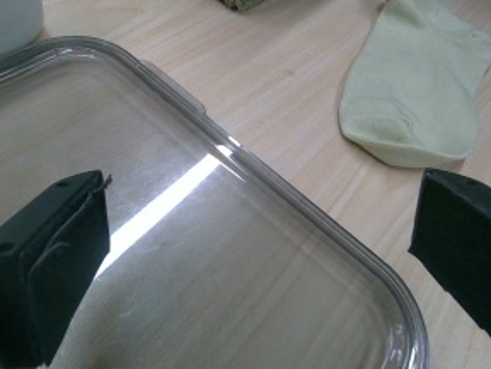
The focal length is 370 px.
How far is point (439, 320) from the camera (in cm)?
14.3
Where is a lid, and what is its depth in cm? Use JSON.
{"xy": [239, 284], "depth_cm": 13.4}
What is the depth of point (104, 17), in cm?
19.9
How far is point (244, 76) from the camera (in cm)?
19.7
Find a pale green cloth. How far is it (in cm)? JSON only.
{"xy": [410, 115], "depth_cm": 20.9}
